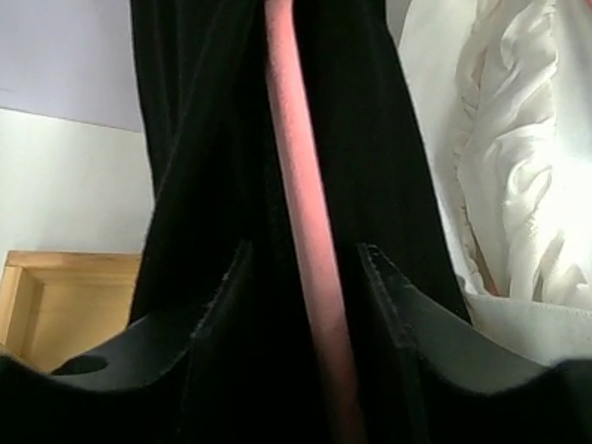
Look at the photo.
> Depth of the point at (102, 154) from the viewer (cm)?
65.1 centimetres
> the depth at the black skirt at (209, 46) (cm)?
12.0 centimetres
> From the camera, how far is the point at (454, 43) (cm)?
27.2 centimetres
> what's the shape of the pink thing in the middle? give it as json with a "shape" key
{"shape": "long thin rod"}
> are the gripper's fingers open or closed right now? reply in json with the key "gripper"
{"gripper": "open"}
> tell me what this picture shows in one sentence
a gripper's dark fingers are on either side of a long pink bar in front of some black fabric, with a light wooden box or tray at the lower left and gathered white fabric on the right.
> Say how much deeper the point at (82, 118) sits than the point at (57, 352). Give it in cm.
10.5 centimetres
